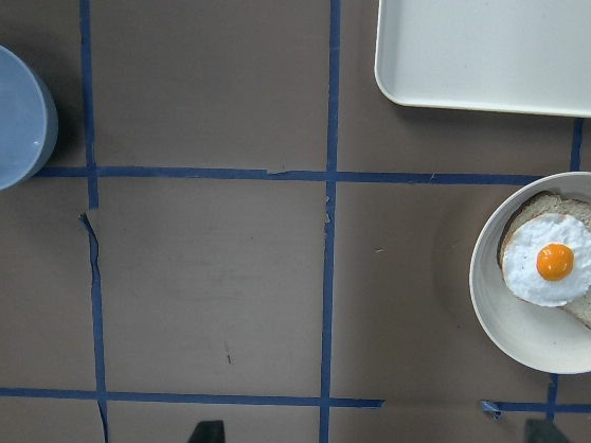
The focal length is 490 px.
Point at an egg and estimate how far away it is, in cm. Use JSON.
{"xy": [552, 260], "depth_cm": 46.5}
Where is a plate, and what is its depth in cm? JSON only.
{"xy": [544, 338], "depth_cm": 50.7}
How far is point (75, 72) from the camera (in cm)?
47.9
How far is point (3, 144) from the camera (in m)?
0.479
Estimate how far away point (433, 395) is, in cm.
52.3
